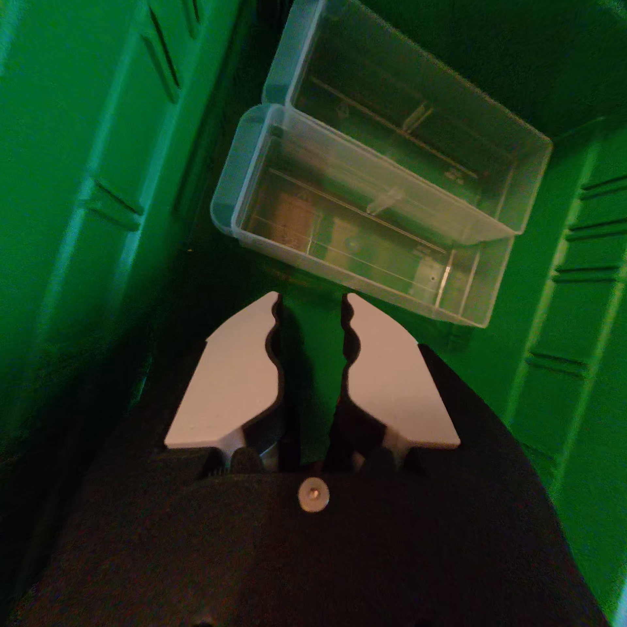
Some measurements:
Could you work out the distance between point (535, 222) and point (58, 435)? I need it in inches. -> 9.7 in
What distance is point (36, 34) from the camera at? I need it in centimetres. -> 4.7 cm
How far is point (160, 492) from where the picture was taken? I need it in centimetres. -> 5.3 cm
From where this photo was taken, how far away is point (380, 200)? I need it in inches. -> 5.8 in
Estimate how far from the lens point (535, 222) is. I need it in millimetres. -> 159 mm
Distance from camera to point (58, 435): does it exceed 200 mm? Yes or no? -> No
